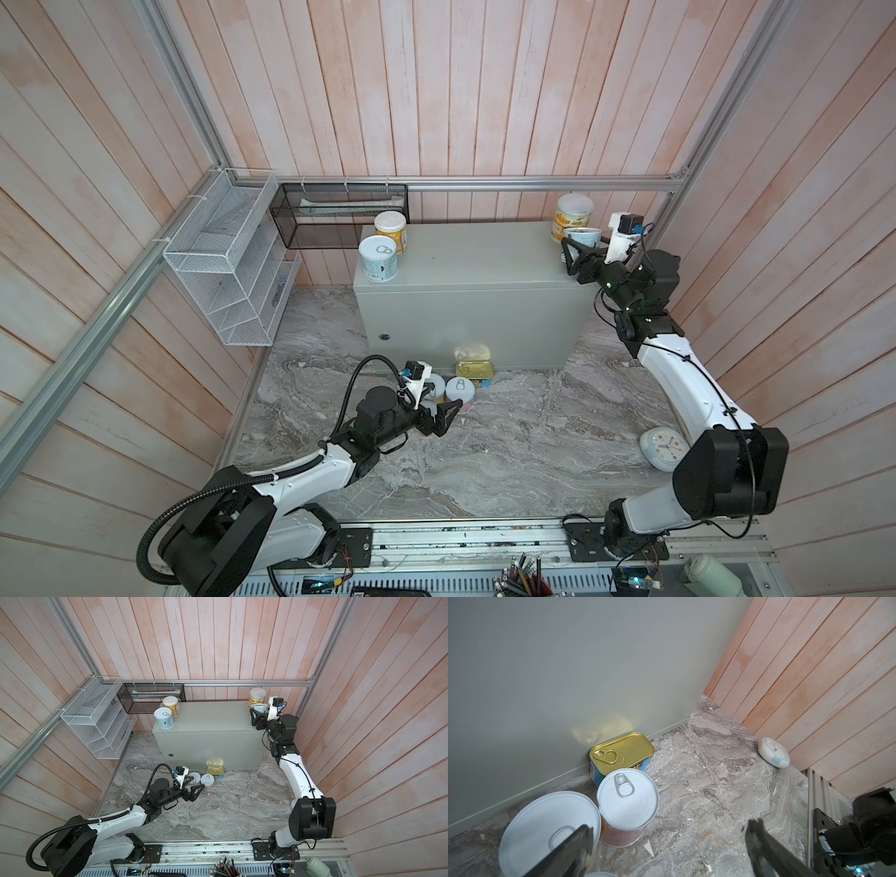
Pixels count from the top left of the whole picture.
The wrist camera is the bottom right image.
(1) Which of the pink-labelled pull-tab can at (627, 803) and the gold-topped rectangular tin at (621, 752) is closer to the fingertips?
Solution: The pink-labelled pull-tab can.
